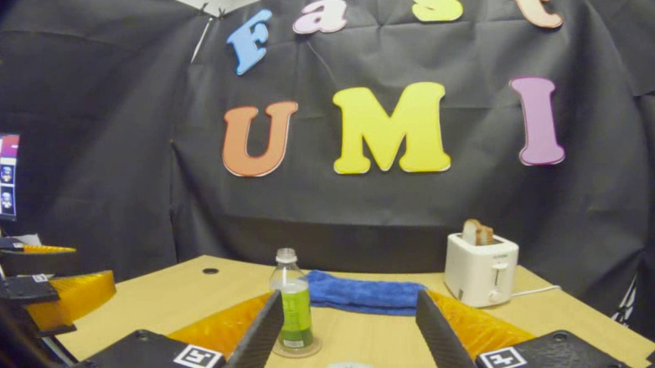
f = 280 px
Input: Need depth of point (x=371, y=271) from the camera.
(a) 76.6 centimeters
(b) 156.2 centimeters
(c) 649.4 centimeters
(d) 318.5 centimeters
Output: (a)
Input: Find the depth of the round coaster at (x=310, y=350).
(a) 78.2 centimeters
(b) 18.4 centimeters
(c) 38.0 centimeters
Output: (c)
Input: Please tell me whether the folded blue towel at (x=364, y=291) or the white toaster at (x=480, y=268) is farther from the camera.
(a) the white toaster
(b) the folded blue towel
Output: (b)
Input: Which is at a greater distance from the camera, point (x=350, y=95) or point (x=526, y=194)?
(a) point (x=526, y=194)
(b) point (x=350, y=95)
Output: (b)
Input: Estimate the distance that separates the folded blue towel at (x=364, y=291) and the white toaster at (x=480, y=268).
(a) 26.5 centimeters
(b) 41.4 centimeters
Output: (a)
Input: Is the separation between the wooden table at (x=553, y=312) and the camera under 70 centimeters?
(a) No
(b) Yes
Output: (b)
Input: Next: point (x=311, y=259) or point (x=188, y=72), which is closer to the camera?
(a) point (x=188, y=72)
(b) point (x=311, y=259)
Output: (b)
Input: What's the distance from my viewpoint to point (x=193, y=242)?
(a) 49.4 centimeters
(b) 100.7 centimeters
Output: (b)
